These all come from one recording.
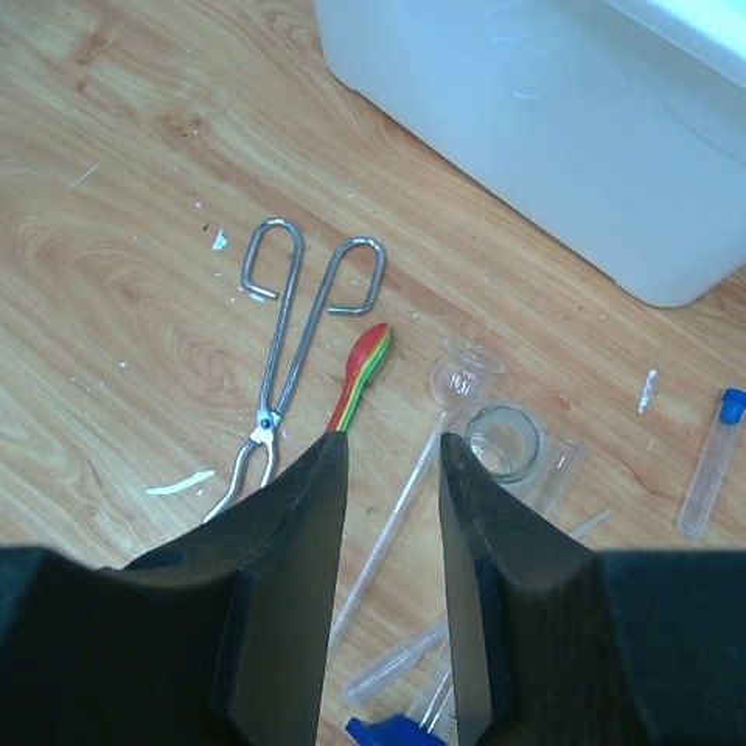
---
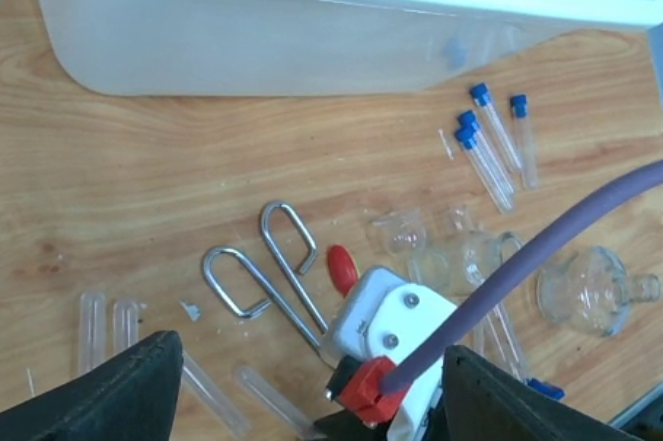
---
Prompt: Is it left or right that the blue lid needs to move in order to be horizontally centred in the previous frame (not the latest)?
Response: left

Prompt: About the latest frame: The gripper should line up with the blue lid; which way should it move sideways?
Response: right

